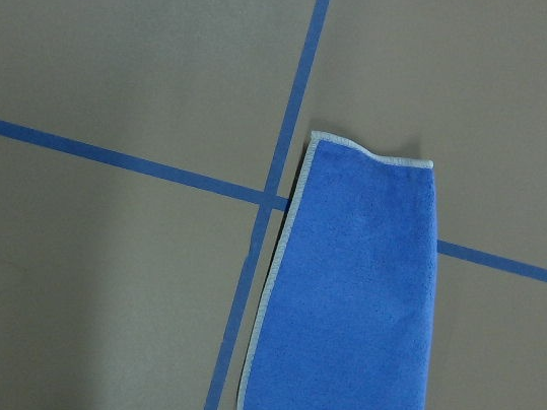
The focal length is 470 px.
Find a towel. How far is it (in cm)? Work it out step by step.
Position in the image: (339, 350)
Endpoints: (267, 279), (434, 297)
Size in the image = √((434 - 267)² + (297 - 279)²) = 168 px
Real size ≈ 13.3 cm
Distance = focal length × real size / size in the image = 470 × 13.3 / 168 = 37.2 cm
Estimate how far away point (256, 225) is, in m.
0.35
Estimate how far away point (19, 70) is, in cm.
32.5
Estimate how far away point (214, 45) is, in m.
0.34
